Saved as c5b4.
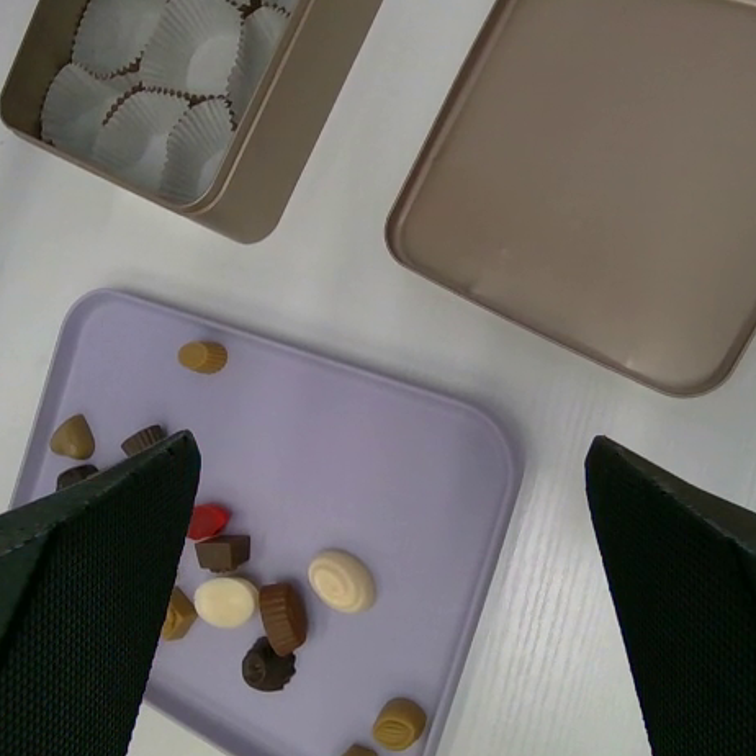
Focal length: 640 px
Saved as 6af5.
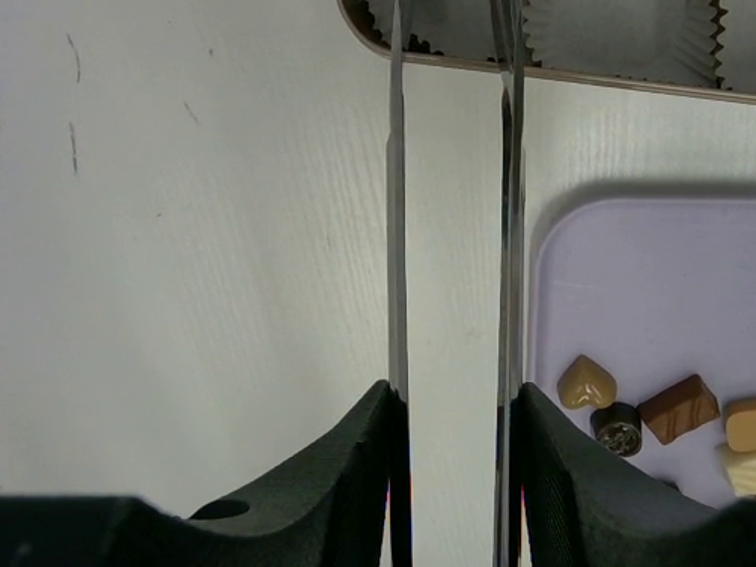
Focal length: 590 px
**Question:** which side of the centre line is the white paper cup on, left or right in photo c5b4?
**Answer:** Left.

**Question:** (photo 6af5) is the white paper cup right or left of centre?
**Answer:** Right.

